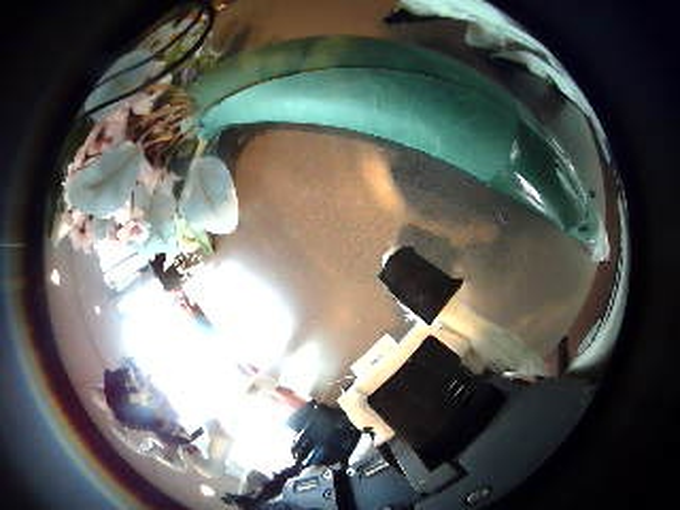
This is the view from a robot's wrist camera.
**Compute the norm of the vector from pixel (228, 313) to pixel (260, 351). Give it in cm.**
about 10.5 cm

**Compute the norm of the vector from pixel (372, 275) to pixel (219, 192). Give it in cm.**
about 14.5 cm

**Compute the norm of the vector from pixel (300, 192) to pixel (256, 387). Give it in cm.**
about 66.1 cm

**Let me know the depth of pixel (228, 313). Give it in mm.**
about 272 mm

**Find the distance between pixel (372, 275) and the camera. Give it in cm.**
about 9.3 cm

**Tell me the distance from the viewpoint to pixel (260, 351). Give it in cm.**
about 28.4 cm

